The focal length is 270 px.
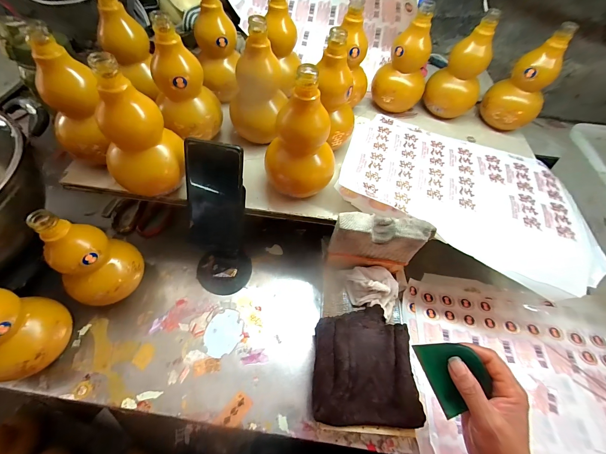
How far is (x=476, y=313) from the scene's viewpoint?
483mm

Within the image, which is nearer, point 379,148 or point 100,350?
point 100,350

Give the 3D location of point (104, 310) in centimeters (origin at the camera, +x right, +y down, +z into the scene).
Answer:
(-31.2, 13.1, 43.0)

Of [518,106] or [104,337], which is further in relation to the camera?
[518,106]

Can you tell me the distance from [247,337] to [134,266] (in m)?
0.206

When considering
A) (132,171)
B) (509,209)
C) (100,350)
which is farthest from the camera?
(509,209)

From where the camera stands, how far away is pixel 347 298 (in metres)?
0.439

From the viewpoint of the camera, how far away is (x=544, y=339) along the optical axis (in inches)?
18.34

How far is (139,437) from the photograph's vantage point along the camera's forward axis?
81.8cm

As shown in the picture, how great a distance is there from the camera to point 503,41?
2.133 ft

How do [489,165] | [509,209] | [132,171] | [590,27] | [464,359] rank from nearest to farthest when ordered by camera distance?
1. [464,359]
2. [132,171]
3. [509,209]
4. [489,165]
5. [590,27]

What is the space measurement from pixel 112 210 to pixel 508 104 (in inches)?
31.17

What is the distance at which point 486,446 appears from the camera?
0.852 feet

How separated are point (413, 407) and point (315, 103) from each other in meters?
0.401

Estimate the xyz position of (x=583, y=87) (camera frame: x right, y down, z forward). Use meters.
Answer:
(0.801, -0.400, 0.776)

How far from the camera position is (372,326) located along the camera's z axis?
1.341ft

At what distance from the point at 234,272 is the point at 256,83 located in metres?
0.303

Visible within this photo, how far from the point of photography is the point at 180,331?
417 mm

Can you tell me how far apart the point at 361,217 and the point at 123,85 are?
1.058ft

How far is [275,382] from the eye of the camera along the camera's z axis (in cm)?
39.0

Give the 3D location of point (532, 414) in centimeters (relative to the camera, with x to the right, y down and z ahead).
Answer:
(33.8, 27.5, 40.1)

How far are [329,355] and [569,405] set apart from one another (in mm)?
371

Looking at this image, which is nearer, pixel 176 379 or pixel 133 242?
pixel 176 379
